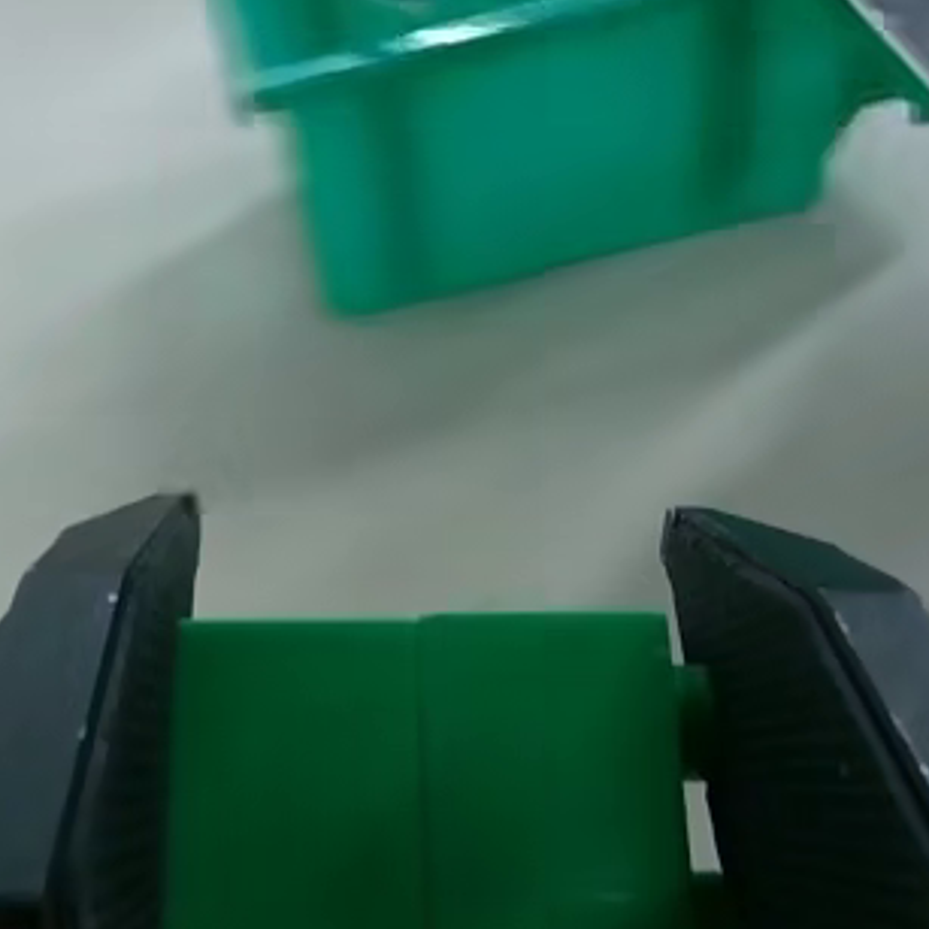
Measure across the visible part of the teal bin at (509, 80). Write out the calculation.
Actual size ≈ 13.4 cm
Edge pixels: (290, 131), (850, 3)
Size in pixels = sqrt((850 - 290)^2 + (131 - 3)^2) = 574 px
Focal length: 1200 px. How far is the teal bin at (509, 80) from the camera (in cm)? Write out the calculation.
Distance from the camera = focal length * actual size / size in pixels = 1200 * 13.4 / 574 = 28.0 cm
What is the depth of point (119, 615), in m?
0.081
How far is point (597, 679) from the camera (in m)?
0.087
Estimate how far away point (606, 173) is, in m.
0.304
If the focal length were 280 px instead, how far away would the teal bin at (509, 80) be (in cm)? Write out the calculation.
Distance from the camera = focal length * actual size / size in pixels = 280 * 13.4 / 574 = 6.5 cm
